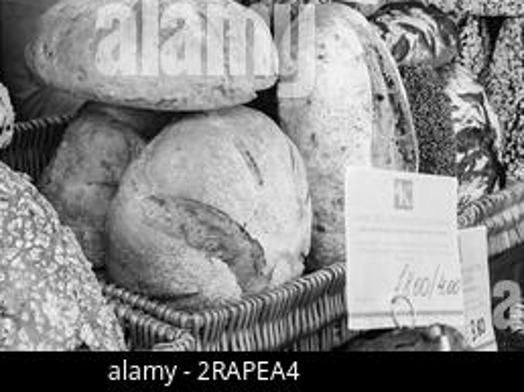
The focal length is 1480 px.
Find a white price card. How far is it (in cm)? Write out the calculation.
Position in the image: (401, 250)
Endpoints: (390, 171), (411, 325)
Size in the image = √((411 − 390)² + (325 − 171)²) = 155 px
True size ≈ 14.3 cm
Depth = focal length × true size / size in the image = 1480 × 14.3 / 155 = 136.5 cm
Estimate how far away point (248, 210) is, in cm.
146.5
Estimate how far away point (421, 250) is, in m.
1.378
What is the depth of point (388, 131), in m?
1.635
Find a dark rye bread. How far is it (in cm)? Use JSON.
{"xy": [3, 258], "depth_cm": 130.4}
